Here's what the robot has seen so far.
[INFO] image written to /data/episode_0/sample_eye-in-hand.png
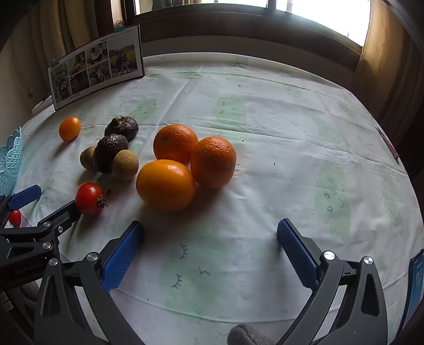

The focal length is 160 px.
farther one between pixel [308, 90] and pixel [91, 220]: Pixel [308, 90].
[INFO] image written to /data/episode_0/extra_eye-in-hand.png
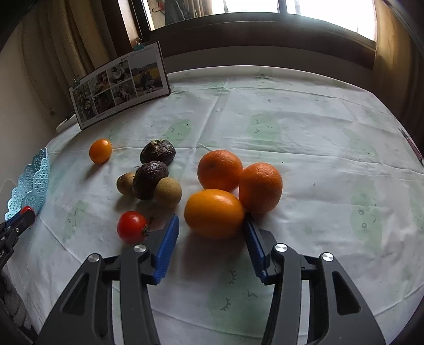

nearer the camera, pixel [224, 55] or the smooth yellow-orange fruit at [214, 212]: The smooth yellow-orange fruit at [214, 212].
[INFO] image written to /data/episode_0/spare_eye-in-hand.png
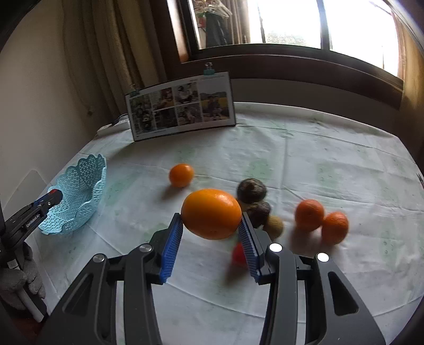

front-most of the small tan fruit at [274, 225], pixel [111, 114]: The small tan fruit at [274, 225].
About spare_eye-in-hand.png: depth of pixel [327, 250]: 0.142 m.
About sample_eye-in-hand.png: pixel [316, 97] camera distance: 0.250 m.
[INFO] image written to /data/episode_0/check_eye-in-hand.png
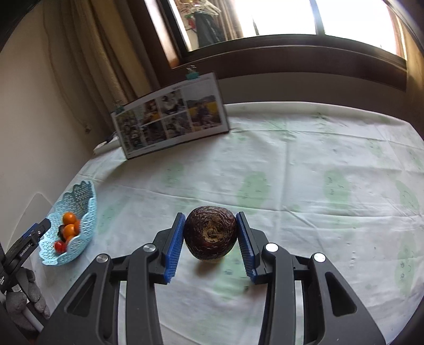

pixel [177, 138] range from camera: 0.379 m.
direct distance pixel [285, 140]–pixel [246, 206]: 0.159 m.
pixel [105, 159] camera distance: 0.486 m.
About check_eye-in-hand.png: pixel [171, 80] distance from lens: 0.727 m.
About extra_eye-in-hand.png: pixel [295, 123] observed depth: 0.200 m.
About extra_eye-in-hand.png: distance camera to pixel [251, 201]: 0.111 m.
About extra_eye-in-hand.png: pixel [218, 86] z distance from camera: 0.319 m.
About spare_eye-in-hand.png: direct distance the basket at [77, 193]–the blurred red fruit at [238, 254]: 0.386 m.
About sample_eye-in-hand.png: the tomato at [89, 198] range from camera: 0.103 m.
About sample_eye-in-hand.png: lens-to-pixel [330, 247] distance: 0.096 m.
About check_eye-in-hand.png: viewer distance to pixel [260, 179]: 0.233 m.
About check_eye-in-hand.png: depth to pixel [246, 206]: 0.207 m.
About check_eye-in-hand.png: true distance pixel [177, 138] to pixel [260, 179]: 0.233 m.
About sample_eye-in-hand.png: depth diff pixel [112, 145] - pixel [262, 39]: -0.340 m.
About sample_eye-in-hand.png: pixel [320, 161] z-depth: 0.150 m.
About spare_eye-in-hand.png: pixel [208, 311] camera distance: 0.125 m.
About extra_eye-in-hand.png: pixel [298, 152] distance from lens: 0.165 m.
